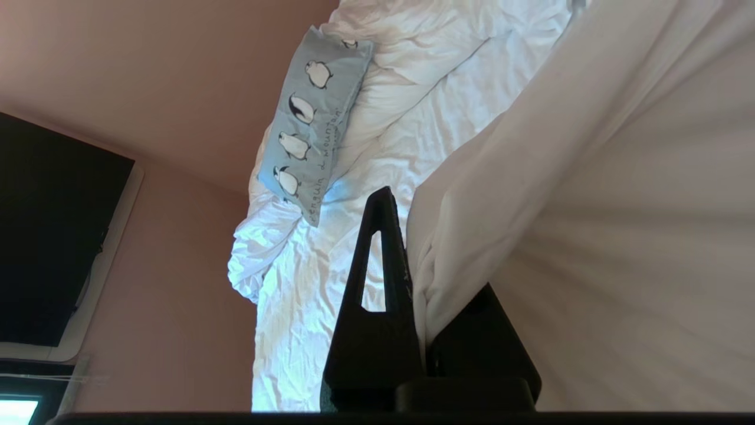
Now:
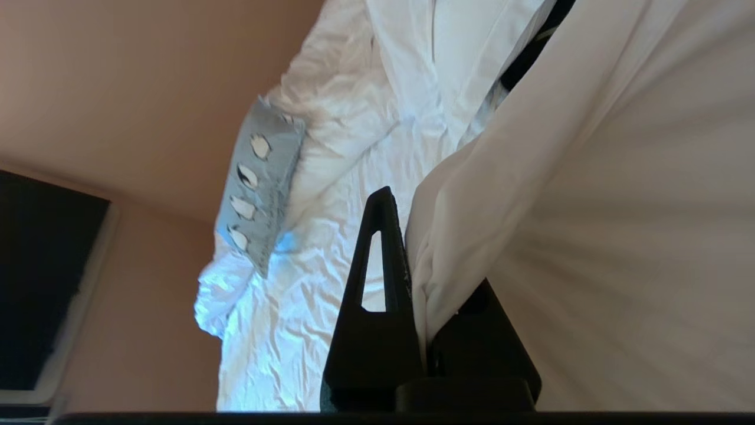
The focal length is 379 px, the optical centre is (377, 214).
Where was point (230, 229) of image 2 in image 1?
[277, 171]
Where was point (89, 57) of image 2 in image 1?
out of view
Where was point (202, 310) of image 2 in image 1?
[236, 268]
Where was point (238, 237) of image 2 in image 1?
[286, 180]
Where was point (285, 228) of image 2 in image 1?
[336, 174]
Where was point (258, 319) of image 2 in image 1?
[302, 275]
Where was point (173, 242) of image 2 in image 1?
[197, 208]
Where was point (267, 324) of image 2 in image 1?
[315, 278]
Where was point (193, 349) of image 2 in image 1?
[218, 317]
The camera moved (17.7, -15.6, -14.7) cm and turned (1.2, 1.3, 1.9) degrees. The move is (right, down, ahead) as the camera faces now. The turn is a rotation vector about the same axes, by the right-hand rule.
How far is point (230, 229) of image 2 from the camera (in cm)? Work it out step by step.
In image 1: (277, 171)
Lens distortion: small
Without the rotation = (277, 171) rotated by (-1.2, -1.3, -1.9) degrees = (267, 182)
Disparity in y = 182 - 229 = -47 px
Pixels from centre = 182 - 214 = -32 px
Depth = (focal length · move down - pixels from centre · move ahead) / disparity = (379 · (-15.6) - (-32) · (-14.7)) / (-47) = (-5912.4 - 470.4) / (-47) = -6382.8 / (-47) = 135.8 cm
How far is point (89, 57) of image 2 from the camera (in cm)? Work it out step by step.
In image 1: out of view, so can't triangulate
Depth by eye ≈ 203.3 cm
